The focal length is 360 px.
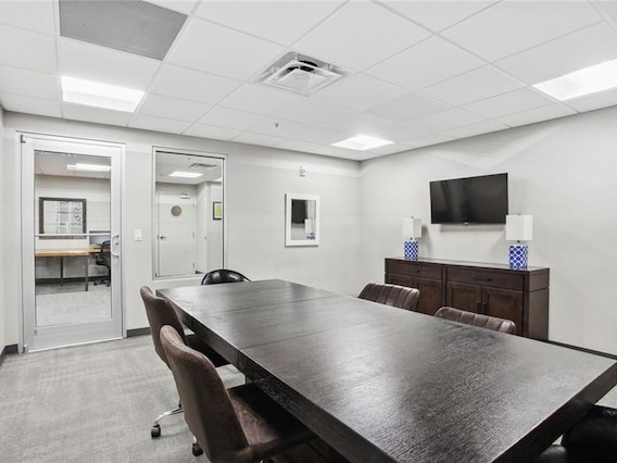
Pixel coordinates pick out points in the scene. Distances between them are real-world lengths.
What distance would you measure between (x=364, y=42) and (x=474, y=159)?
2987mm

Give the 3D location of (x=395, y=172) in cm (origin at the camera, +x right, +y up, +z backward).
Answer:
(138, 94, -581)

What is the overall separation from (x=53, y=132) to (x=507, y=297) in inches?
203

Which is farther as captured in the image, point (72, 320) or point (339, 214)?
point (339, 214)

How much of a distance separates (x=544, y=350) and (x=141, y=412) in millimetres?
2511

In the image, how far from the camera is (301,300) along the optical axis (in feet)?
8.27

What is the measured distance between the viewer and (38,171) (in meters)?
3.82

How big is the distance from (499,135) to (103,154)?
472 cm

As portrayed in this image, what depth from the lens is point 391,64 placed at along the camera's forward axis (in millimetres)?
2690

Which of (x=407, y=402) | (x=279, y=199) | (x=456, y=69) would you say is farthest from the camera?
(x=279, y=199)

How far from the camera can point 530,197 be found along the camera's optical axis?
166 inches

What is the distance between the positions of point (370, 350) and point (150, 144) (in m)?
4.00

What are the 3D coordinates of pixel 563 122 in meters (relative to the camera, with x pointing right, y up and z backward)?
(2.69, 1.16, -3.93)

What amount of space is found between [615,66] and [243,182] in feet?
13.3

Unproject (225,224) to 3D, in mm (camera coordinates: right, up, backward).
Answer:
(-1159, 99, -4992)

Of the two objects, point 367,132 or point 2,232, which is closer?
point 2,232

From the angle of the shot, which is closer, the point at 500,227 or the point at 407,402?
the point at 407,402

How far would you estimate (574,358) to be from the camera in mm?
1463

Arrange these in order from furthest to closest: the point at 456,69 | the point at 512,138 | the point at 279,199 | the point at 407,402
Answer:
1. the point at 279,199
2. the point at 512,138
3. the point at 456,69
4. the point at 407,402

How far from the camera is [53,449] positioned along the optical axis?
2084 millimetres

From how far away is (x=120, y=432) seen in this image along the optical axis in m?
2.29

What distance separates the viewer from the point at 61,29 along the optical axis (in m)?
2.16

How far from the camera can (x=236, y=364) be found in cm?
150
